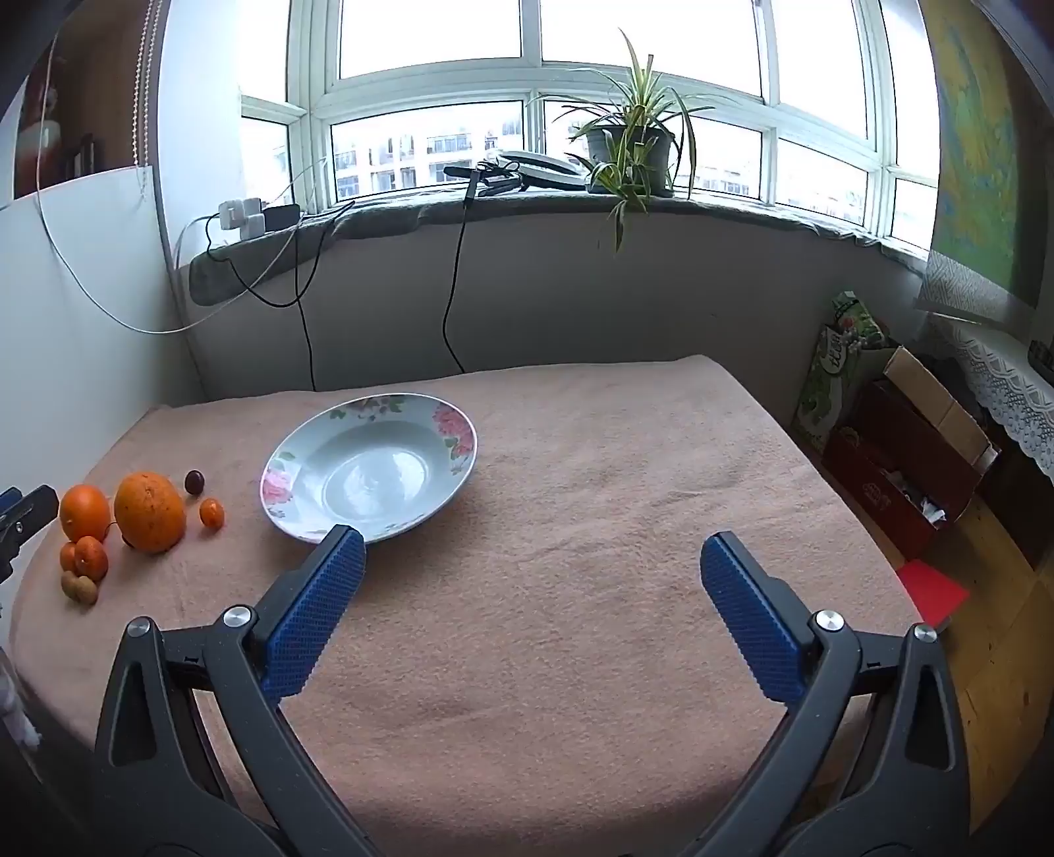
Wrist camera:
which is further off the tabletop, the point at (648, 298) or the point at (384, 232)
The point at (384, 232)
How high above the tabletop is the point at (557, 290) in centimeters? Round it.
5 cm
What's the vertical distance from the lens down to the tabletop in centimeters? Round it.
21 cm
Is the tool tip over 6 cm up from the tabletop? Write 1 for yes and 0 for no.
1
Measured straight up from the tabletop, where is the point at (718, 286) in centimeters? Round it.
6 cm
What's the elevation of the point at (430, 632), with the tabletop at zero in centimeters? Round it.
0 cm
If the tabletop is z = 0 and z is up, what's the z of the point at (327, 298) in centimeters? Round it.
8 cm
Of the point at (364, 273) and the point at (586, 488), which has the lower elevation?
The point at (586, 488)
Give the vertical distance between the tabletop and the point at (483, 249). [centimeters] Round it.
12 cm
